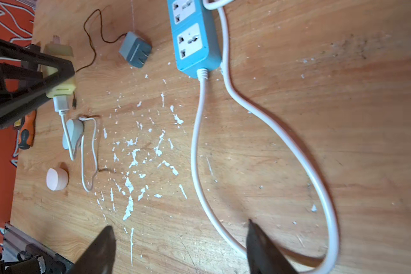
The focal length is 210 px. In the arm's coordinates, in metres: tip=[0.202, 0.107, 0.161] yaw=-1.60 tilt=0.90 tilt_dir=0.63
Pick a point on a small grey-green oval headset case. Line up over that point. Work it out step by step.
Small grey-green oval headset case: pixel (73, 131)
Where the gripper would land: (277, 197)
Error right in the image ≈ -0.382 m
Error up in the image ≈ 0.085 m
Image right, in the arm's axes = (cos(yaw), sin(yaw)) = (cos(-1.60), sin(-1.60)) = (-0.029, -1.000)
Image up, in the arm's axes = (-sin(yaw), cos(yaw)) = (1.000, -0.029)
Move = error right · image right + error up · image up = -0.382 · (-0.029, -1.000) + 0.085 · (1.000, -0.029) = (0.096, 0.380) m
New position = tip + move = (0.202, 0.107) + (0.096, 0.380) = (0.298, 0.487) m
Length of the move = √(0.096² + 0.380²) = 0.392 m
Lined up already (within 0.02 m)? 0.392 ≥ 0.02, so no
